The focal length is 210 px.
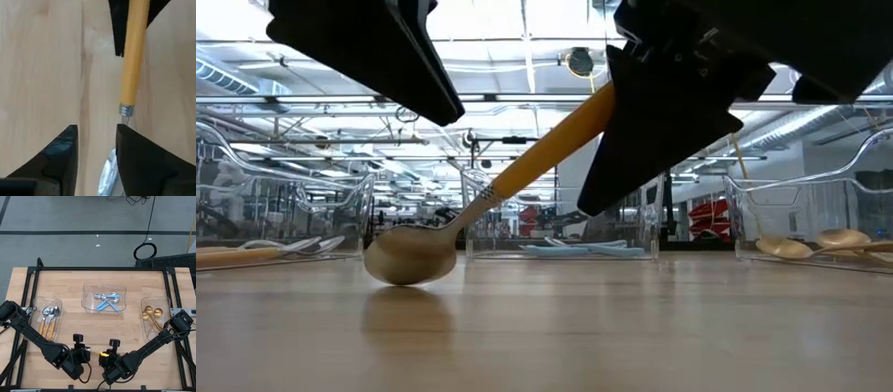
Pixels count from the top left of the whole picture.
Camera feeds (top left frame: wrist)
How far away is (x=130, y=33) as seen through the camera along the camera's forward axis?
5.23 inches

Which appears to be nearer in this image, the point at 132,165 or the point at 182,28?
the point at 132,165

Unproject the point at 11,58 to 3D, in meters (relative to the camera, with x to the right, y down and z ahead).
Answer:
(-0.115, -0.052, 0.272)

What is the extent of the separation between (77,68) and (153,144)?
0.553 feet

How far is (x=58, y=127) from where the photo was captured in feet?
0.729

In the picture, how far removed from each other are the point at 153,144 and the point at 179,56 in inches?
5.81

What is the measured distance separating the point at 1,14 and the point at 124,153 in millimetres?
306

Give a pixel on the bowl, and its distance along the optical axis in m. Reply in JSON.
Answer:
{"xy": [107, 180], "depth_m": 0.192}

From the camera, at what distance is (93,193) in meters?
0.192

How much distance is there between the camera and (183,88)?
0.199 metres

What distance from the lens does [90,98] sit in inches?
8.74

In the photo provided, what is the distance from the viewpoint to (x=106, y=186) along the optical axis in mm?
191

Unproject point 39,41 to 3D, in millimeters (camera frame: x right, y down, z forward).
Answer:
(-75, -73, 267)

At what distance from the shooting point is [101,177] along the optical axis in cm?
19.4

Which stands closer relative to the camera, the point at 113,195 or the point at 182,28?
the point at 113,195

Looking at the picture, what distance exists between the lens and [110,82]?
221 mm

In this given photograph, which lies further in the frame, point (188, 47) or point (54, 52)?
point (54, 52)

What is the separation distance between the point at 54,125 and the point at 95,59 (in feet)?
0.277
